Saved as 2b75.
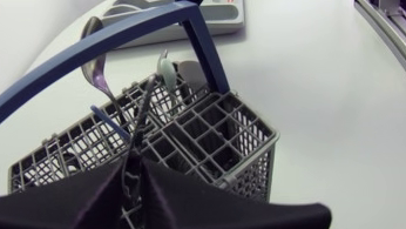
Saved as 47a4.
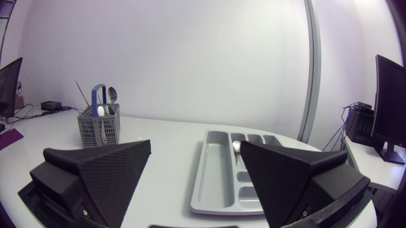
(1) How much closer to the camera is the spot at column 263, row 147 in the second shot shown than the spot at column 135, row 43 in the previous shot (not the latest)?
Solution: 486 millimetres
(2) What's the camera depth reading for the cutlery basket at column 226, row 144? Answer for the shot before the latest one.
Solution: 194 millimetres
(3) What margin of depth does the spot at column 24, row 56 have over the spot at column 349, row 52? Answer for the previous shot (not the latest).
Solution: 240 millimetres
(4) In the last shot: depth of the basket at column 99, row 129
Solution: 395 millimetres
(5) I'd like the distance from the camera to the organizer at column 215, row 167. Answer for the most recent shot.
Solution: 392 millimetres
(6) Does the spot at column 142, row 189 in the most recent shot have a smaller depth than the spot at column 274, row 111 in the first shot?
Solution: yep
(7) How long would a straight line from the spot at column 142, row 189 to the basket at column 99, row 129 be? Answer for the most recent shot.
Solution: 259 millimetres
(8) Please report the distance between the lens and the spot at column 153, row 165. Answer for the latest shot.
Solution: 380 millimetres
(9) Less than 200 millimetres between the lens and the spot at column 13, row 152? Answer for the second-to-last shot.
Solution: nope
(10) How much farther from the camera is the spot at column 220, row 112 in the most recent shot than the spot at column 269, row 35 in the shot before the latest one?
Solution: 328 millimetres
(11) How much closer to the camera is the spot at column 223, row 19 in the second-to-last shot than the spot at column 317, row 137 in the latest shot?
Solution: 235 millimetres
